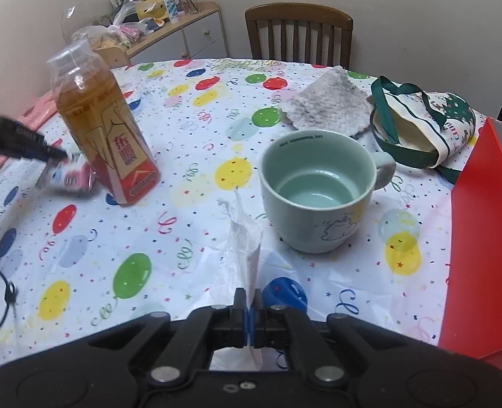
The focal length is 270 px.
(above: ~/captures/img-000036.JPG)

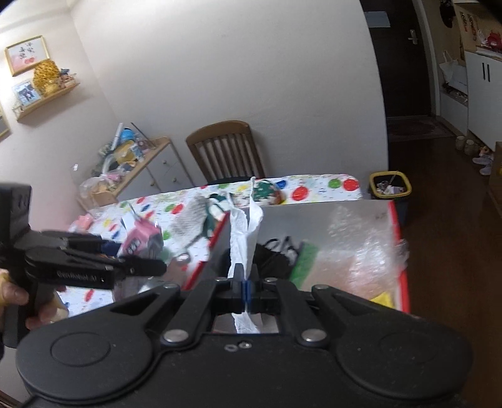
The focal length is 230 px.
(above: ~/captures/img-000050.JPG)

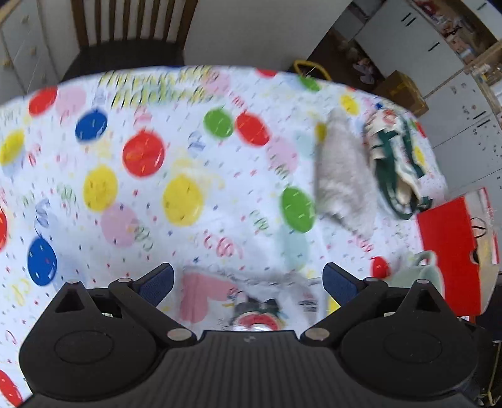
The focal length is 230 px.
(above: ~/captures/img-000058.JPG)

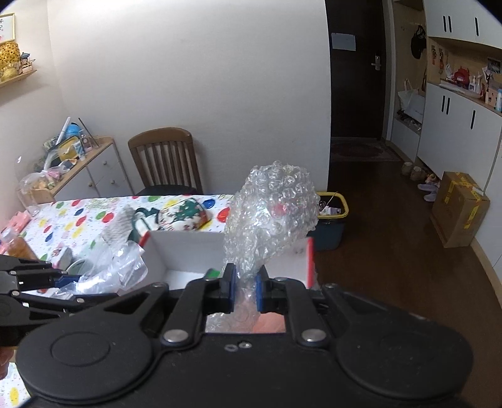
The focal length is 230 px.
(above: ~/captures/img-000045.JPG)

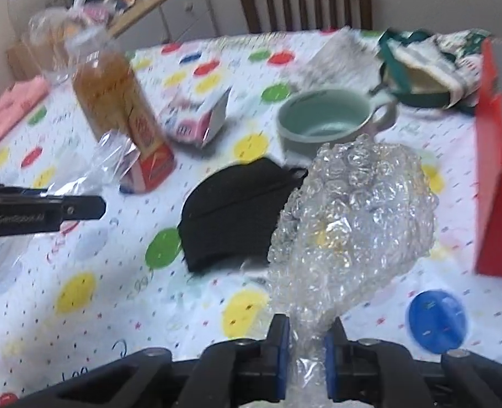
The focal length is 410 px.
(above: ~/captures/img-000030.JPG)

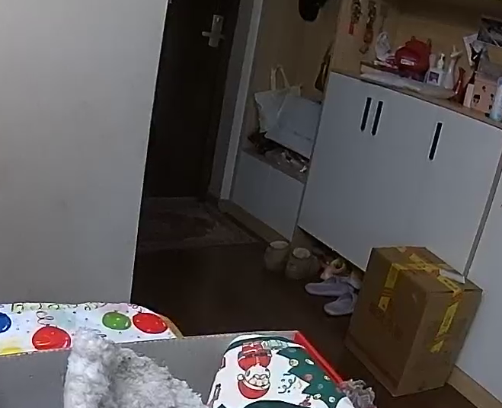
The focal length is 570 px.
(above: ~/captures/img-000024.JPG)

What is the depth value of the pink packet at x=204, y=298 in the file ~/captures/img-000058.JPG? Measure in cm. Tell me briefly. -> About 17.1 cm from the camera.
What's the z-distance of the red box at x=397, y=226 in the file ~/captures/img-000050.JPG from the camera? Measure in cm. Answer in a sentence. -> It's roughly 25.9 cm from the lens.
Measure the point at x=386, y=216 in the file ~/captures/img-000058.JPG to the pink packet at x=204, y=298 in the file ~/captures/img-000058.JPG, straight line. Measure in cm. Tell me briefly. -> Looks like 28.3 cm.
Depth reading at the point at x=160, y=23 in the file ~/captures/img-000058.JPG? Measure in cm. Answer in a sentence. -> The depth is 59.3 cm.
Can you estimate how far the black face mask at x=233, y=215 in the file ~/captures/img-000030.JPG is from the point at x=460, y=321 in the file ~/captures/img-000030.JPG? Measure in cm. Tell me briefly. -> ~19.7 cm
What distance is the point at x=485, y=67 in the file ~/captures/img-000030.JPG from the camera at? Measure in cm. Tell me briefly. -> Close to 32.1 cm.
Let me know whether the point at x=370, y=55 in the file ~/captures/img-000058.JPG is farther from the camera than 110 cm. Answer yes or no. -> Yes
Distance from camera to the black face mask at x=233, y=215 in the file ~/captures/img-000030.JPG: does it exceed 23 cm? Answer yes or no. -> Yes
